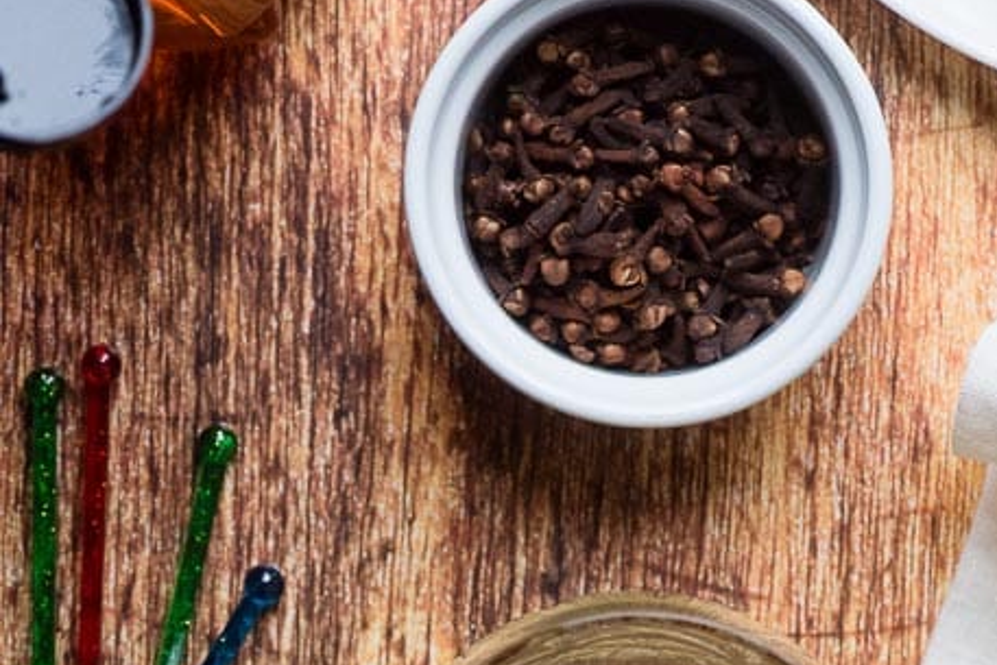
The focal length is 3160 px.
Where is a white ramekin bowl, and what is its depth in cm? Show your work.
Pixel: (718, 7)
Edges: (417, 107), (880, 247)
Apparent size = sqrt((880 - 417)^2 + (247 - 107)^2) = 484 px
Actual size: about 8.2 cm
Depth = focal length * actual size / apparent size = 3160 * 8.2 / 484 = 53.5 cm
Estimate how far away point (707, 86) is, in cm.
54.9
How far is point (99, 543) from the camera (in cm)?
55.9
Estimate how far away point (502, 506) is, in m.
0.56
